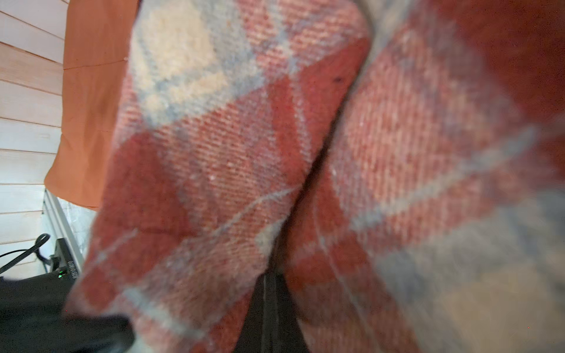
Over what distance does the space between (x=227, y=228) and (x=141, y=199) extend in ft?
0.10

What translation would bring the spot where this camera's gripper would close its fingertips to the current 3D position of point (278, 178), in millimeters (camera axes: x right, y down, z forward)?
(1, -49, -21)

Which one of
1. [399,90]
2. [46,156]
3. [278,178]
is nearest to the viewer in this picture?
[399,90]

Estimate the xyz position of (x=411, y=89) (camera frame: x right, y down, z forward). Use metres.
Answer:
(0.036, -0.021, 0.052)

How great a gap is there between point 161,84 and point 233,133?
2.6 centimetres

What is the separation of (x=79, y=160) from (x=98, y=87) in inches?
4.18

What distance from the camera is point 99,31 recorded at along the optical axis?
0.27 m

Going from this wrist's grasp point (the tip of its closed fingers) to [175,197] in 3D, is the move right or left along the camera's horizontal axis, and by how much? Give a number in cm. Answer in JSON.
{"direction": "left", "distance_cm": 3.4}

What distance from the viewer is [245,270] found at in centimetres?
8.3

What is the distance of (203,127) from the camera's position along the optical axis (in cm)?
6.3

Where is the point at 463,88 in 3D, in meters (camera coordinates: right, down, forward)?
(0.045, -0.019, 0.047)

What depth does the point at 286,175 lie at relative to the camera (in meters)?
0.07

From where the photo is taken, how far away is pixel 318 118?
0.211 feet

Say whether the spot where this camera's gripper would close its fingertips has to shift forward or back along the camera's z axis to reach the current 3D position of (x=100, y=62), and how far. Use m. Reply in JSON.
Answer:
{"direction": "forward", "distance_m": 0.167}

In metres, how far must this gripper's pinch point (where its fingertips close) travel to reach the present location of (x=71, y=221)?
0.44

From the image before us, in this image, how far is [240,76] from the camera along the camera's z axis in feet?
0.20

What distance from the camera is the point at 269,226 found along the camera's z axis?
0.08 metres

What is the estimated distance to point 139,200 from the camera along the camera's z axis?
0.07 metres

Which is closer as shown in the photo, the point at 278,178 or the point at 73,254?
the point at 278,178

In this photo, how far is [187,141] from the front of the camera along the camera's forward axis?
6.4 cm

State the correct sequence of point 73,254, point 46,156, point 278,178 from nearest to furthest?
point 278,178 < point 73,254 < point 46,156

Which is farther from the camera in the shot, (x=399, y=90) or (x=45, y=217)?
(x=45, y=217)

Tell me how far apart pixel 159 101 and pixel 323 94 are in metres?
0.05

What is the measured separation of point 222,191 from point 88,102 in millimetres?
335

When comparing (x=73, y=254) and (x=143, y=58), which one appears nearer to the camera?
(x=143, y=58)

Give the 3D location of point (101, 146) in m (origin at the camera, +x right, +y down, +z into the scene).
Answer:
(-0.217, -0.033, 0.249)

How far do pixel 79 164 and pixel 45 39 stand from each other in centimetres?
29.7
